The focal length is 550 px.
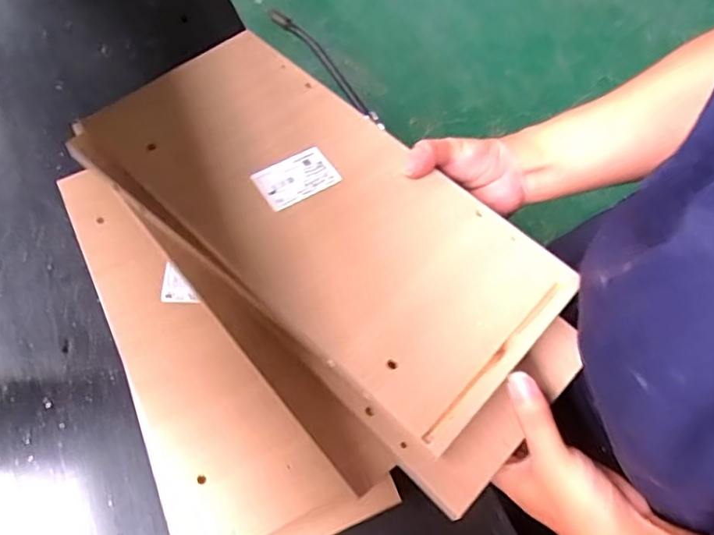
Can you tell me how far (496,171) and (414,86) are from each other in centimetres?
112.4

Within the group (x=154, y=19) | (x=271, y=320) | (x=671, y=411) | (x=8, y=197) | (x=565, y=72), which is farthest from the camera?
(x=565, y=72)

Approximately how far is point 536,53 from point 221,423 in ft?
4.823

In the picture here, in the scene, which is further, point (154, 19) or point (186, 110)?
point (154, 19)

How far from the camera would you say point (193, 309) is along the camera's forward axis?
0.476 m

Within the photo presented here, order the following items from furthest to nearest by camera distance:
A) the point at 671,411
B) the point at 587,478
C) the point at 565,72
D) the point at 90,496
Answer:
the point at 565,72 → the point at 90,496 → the point at 587,478 → the point at 671,411

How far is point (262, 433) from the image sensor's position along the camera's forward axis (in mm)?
436

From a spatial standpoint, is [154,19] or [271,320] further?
[154,19]

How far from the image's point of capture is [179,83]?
46.8 cm

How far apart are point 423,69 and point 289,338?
130.9 cm

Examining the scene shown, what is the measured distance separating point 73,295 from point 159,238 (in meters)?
0.140

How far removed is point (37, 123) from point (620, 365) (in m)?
0.595

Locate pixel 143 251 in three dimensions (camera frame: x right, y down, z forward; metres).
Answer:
(-0.193, -0.014, 0.498)

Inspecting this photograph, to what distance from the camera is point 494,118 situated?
1507mm

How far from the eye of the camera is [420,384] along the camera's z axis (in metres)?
0.354

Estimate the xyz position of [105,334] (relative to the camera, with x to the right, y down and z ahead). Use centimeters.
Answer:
(-23.0, 6.1, 50.2)

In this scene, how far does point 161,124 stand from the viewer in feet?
1.457

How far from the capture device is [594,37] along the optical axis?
5.043 feet

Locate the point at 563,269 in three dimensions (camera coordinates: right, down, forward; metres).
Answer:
(0.153, 0.002, 0.403)

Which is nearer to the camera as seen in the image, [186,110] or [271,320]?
[271,320]

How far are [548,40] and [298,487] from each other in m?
1.527

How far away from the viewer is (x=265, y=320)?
1.297ft

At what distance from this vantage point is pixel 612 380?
0.978 feet
